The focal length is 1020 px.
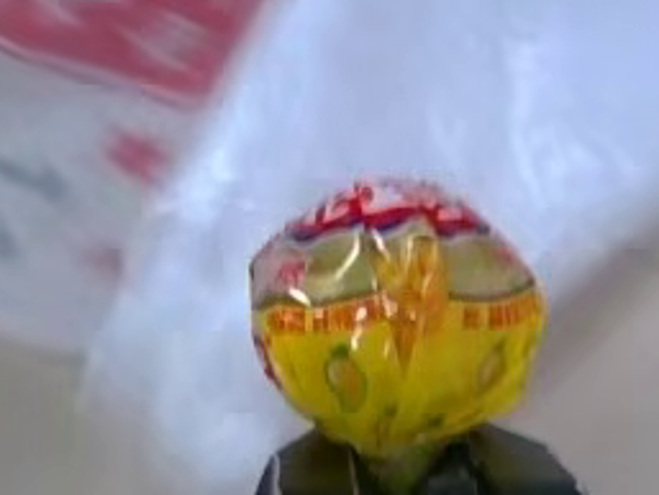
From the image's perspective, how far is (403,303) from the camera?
8.2 cm

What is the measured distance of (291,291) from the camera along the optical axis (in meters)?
0.09

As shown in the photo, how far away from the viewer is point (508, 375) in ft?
0.28

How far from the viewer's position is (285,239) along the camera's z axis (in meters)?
0.09

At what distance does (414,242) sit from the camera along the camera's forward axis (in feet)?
0.28
